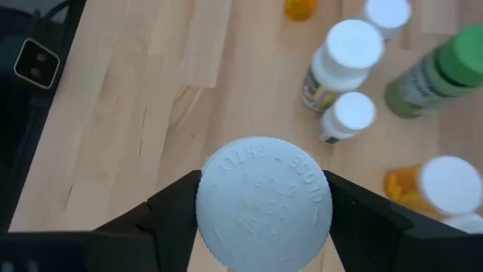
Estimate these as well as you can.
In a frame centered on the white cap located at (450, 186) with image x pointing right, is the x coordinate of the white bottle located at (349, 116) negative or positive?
negative
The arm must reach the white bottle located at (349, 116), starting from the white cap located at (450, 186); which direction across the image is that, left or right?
left
